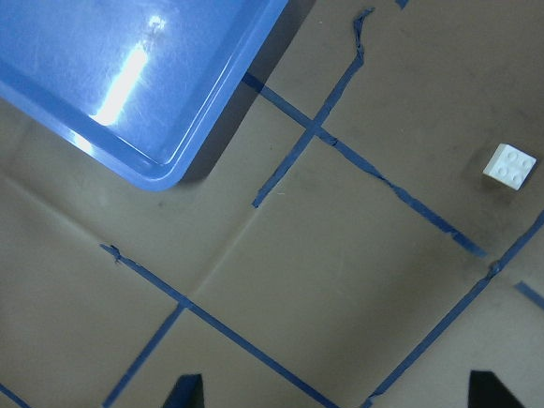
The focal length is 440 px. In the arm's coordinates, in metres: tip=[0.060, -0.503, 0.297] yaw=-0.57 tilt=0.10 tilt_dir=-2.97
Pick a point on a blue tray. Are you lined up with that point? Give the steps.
Blue tray: at (134, 80)
Spot straight below the gripper: (335, 228)
Error right in the picture ~ -0.199 m
Error up in the picture ~ 0.154 m
Picture right, in the arm's axes = (cos(yaw), sin(yaw)) = (cos(-0.57), sin(-0.57)) = (0.842, -0.540)
Picture up, in the arm's axes = (-sin(yaw), cos(yaw)) = (0.540, 0.842)
Move = error right * picture right + error up * picture up = -0.199 * (0.842, -0.540) + 0.154 * (0.540, 0.842) = (-0.084, 0.237) m
Target = tip + move = (0.060, -0.503) + (-0.084, 0.237) = (-0.024, -0.266) m
Length of the move = sqrt((-0.084)**2 + 0.237**2) = 0.251 m
Lined up (within 0.02 m)? 0.251 >= 0.02, so no
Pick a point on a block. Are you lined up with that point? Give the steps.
Block: at (510, 164)
Spot straight below the gripper: (335, 228)
Error right in the picture ~ 0.164 m
Error up in the picture ~ 0.063 m
Picture right, in the arm's axes = (cos(yaw), sin(yaw)) = (cos(-0.57), sin(-0.57)) = (0.842, -0.540)
Picture up, in the arm's axes = (-sin(yaw), cos(yaw)) = (0.540, 0.842)
Move = error right * picture right + error up * picture up = 0.164 * (0.842, -0.540) + 0.063 * (0.540, 0.842) = (0.172, -0.036) m
Target = tip + move = (0.060, -0.503) + (0.172, -0.036) = (0.232, -0.539) m
Length of the move = sqrt(0.172**2 + (-0.036)**2) = 0.176 m
Lined up (within 0.02 m)? 0.176 >= 0.02, so no
